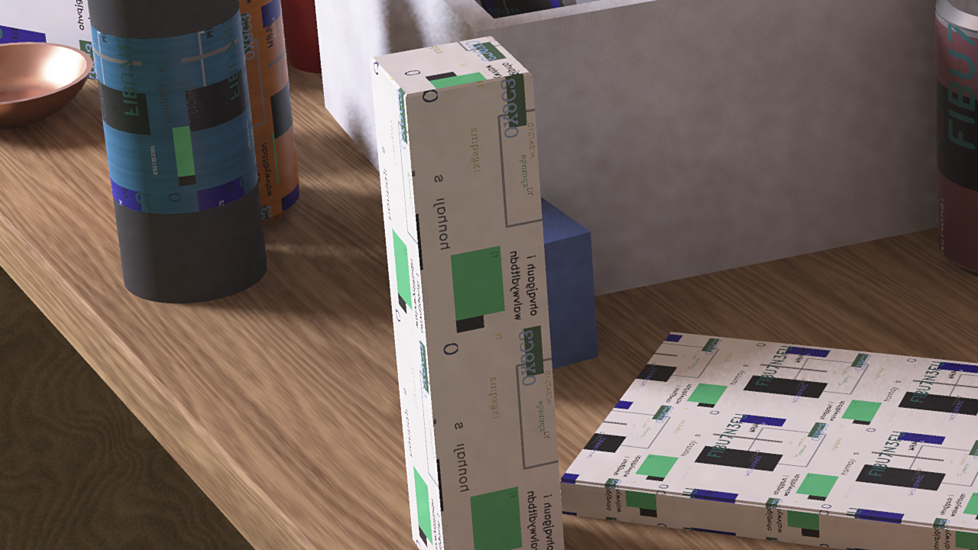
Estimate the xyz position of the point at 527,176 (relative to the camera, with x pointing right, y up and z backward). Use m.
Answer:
(0.012, 0.031, -0.972)

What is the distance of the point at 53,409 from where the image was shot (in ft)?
6.17

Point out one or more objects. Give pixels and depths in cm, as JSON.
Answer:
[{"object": "box", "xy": [469, 296], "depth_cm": 98.2}]

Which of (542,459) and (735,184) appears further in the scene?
(735,184)

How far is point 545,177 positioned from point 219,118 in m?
0.13

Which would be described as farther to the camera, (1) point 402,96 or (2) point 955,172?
(2) point 955,172

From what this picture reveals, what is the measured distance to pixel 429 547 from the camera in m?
1.03

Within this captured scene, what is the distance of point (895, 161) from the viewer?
125.1 cm

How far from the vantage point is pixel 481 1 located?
4.524 feet

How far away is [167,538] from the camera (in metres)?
1.95

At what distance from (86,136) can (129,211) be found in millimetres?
199

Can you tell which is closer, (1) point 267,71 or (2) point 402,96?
(2) point 402,96

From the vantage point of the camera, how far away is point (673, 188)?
122.3cm

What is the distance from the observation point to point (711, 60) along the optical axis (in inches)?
47.52

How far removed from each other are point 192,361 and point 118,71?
0.12 metres

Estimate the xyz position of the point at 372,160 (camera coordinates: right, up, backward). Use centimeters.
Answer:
(-5.2, 5.1, -137.5)

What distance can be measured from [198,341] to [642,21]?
217mm

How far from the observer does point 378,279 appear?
1.26m
